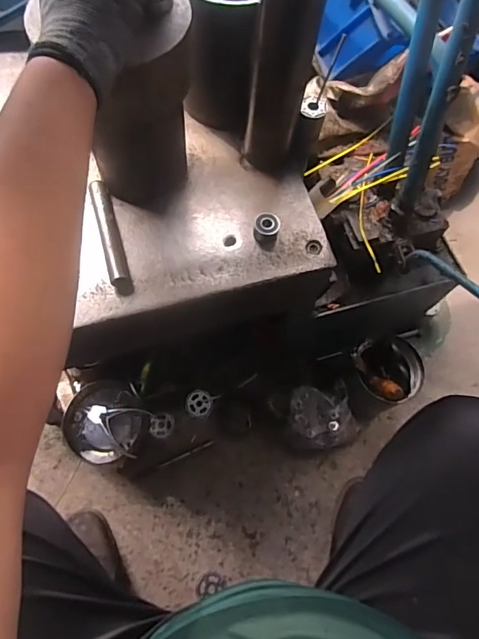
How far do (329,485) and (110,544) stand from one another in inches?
15.63

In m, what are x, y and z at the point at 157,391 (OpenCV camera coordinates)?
(-0.160, 0.131, 0.906)

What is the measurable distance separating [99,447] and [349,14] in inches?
31.98

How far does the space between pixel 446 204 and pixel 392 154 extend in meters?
0.55

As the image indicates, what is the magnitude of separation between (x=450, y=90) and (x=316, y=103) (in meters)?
0.15

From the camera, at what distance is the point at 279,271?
21.66 inches

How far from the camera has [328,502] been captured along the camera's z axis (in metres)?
0.88

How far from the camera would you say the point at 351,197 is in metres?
0.68

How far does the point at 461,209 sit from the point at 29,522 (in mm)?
1109

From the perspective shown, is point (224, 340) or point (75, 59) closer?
point (75, 59)

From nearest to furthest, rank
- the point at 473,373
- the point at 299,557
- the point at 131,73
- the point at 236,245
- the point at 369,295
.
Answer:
the point at 131,73, the point at 236,245, the point at 369,295, the point at 299,557, the point at 473,373

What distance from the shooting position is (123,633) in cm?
47.7

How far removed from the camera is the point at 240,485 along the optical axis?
0.88 metres

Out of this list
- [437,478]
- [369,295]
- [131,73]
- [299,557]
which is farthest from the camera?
[299,557]

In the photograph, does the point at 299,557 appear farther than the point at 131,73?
Yes

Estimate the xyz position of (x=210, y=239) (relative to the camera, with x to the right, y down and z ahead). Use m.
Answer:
(-0.037, -0.102, 0.559)

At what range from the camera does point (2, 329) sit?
0.23 meters

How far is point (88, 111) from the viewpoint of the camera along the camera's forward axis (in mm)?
308

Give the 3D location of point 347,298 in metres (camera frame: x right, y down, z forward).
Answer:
(0.170, -0.038, 0.739)

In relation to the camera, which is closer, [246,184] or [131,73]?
[131,73]

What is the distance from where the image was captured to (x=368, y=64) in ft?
2.32

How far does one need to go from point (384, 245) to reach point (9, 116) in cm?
55.6

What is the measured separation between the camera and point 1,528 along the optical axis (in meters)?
0.23
